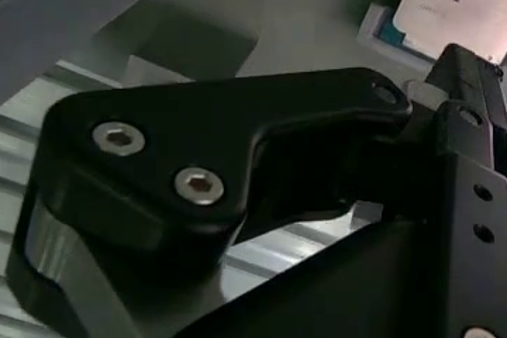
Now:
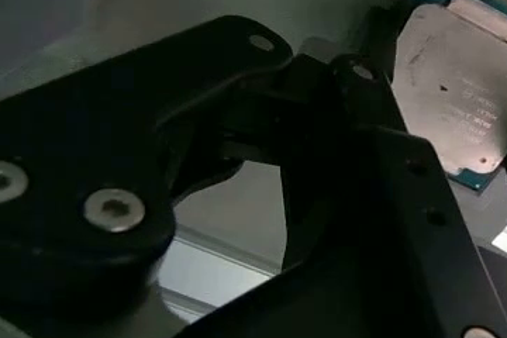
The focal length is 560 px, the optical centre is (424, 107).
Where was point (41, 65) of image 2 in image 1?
[147, 4]
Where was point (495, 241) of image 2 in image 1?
hidden
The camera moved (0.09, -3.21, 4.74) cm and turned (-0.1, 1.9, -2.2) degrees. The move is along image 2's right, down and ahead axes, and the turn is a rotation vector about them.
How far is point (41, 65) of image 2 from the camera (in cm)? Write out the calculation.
Same point in image 1: (147, 4)
Lens distortion: too large to triangulate
Depth: about 16.4 cm
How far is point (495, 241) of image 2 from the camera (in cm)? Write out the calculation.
Same point in image 1: hidden, so can't triangulate
Depth: about 19.9 cm
